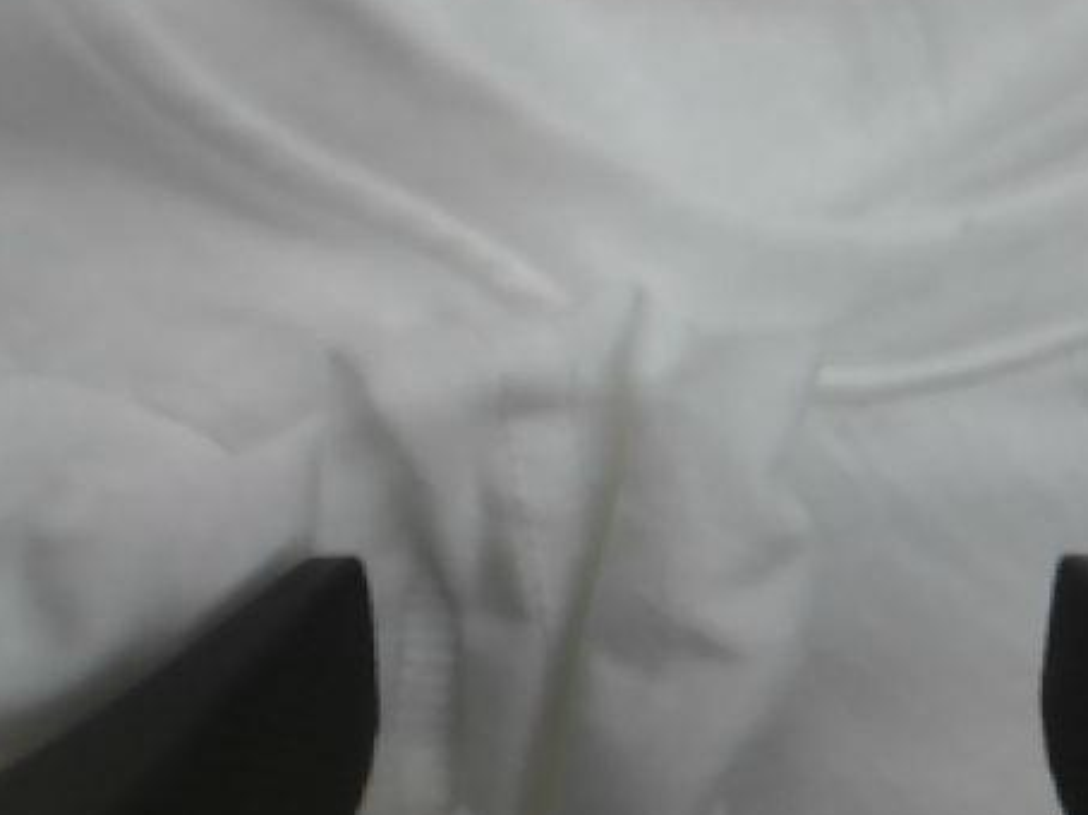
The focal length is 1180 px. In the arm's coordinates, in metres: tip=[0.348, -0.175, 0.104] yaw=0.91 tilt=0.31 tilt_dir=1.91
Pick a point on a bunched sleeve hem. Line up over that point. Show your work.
Bunched sleeve hem: pixel (597, 463)
Going straight down, the gripper lands at: (724, 640)
Gap right in the picture ≈ -0.012 m
Gap up in the picture ≈ 0.019 m
Picture right, in the arm's axes = (cos(yaw), sin(yaw)) = (cos(0.91), sin(0.91)) = (0.614, 0.790)
Picture up, in the arm's axes = (-sin(yaw), cos(yaw)) = (-0.790, 0.614)
Move = gap right · picture right + gap up · picture up = -0.012 · (0.614, 0.790) + 0.019 · (-0.790, 0.614) = (-0.022, 0.002) m
Goal = tip + move = (0.348, -0.175) + (-0.022, 0.002) = (0.326, -0.173) m
Length of the move = √((-0.022)² + 0.002²) = 0.022 m
Already lined up (within 0.02 m)? 0.022 ≥ 0.02, so no
